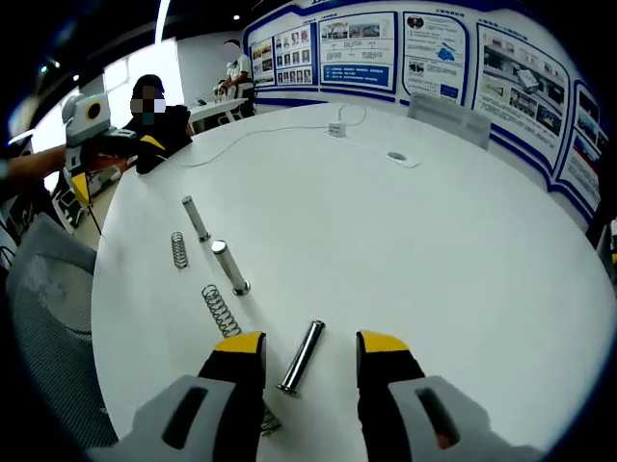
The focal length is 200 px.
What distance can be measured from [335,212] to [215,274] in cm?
15.4

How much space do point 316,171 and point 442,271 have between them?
240 mm

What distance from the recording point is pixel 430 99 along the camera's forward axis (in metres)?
0.67

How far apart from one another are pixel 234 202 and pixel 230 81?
102.35 inches

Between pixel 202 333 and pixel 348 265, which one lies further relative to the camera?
pixel 348 265

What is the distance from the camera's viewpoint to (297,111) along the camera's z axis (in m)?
0.77

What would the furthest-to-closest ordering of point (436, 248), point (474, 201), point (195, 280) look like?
1. point (474, 201)
2. point (436, 248)
3. point (195, 280)

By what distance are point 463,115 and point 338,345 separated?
1070 millimetres

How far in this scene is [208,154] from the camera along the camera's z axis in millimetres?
434

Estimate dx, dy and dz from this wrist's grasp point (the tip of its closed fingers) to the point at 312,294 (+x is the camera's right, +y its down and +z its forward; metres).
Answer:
(-0.003, -0.015, 0.043)

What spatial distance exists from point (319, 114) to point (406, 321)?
0.79 metres

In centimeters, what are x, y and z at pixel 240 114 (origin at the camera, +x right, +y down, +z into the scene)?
(-84.6, -147.6, 198.0)

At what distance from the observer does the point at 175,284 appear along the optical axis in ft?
0.57

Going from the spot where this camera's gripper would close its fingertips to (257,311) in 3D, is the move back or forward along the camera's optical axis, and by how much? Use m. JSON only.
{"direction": "forward", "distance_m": 0.031}

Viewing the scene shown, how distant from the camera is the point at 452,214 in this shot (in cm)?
24.2

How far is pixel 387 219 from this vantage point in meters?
0.23

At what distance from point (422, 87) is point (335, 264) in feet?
7.13

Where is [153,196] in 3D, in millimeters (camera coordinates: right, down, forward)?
(-315, -83, 309)

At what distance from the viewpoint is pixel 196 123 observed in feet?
7.07

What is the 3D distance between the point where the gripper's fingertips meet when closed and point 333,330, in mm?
24

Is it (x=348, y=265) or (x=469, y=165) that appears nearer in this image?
(x=348, y=265)

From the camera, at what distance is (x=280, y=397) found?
0.350 feet

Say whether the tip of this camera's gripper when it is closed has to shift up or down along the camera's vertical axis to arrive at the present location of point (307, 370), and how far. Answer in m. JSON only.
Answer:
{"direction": "down", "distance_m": 0.031}

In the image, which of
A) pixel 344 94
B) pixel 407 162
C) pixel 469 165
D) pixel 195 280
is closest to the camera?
pixel 195 280

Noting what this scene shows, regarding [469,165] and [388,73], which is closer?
[469,165]

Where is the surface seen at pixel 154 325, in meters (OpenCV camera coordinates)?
(-0.150, 0.084, 0.138)

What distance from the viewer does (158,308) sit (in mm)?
151
